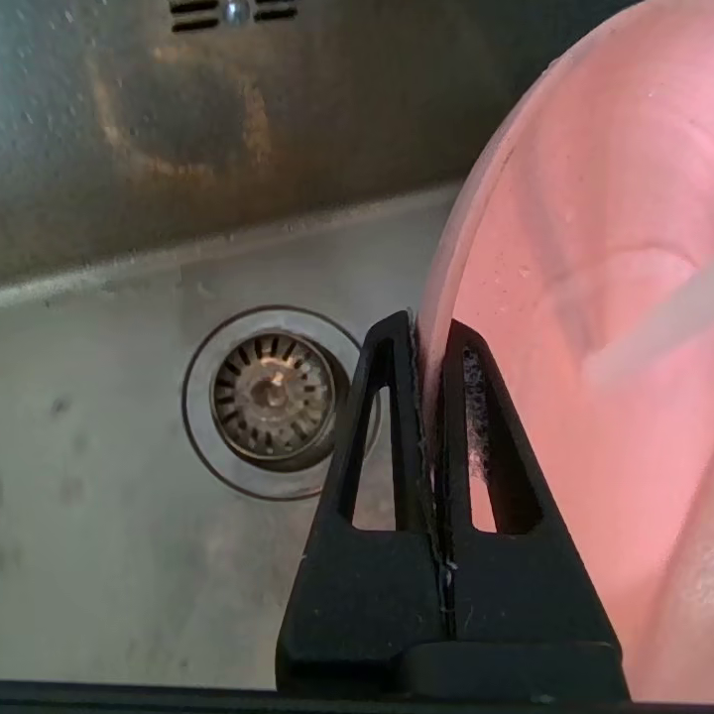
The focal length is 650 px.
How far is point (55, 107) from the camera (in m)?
0.242
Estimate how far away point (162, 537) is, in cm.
33.6
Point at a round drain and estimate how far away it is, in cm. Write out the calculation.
Position in the image: (275, 360)
Edge pixels: (237, 489), (287, 307)
Apparent size = sqrt((287 - 237)**2 + (489 - 307)**2) = 189 px
Real size ~ 10.8 cm
Distance from the camera = focal length * real size / apparent size = 650 * 10.8 / 189 = 37.1 cm
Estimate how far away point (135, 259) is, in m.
0.360
